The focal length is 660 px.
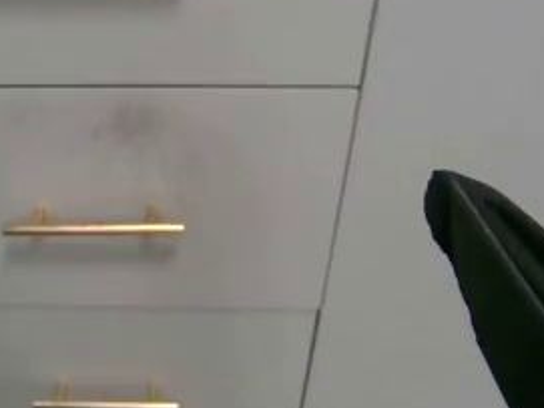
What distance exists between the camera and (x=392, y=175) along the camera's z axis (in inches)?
22.53

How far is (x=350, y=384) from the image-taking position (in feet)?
2.381

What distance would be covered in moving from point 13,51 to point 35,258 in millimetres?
198

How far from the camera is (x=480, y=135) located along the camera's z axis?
562 mm

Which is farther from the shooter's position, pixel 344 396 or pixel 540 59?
pixel 344 396

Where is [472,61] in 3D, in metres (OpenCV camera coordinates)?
(0.143, -0.105, 0.522)

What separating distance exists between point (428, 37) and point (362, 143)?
94 millimetres

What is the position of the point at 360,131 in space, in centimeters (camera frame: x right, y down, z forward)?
(6.6, -5.7, 54.1)

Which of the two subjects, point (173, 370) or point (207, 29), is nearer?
point (207, 29)

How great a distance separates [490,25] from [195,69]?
21.2cm

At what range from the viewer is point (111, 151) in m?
0.511

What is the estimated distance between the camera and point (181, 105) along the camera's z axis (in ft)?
1.638

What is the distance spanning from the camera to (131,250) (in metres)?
0.574

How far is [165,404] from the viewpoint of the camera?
26.75 inches

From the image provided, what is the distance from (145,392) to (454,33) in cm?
46.0

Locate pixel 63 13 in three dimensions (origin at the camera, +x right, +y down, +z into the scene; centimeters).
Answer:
(-14.6, -13.4, 43.9)

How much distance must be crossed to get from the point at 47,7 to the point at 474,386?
0.588 m

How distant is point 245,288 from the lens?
2.038ft

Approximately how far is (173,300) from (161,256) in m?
0.056

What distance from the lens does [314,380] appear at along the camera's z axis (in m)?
0.715
